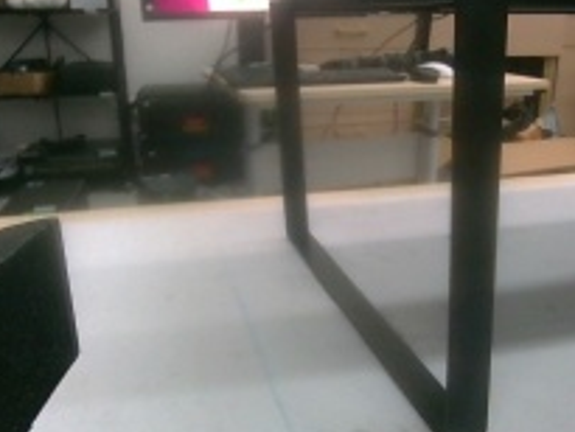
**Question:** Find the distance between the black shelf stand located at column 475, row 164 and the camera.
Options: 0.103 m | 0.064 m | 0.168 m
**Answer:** 0.168 m

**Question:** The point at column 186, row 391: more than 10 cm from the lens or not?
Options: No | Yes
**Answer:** Yes

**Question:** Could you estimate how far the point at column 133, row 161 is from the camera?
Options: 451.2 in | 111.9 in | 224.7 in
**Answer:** 111.9 in

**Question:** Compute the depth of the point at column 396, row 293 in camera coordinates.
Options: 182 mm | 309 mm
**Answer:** 309 mm

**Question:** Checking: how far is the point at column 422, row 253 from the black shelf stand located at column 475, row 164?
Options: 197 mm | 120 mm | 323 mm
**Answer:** 197 mm

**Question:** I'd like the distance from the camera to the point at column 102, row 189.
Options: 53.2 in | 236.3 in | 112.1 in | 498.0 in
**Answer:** 112.1 in

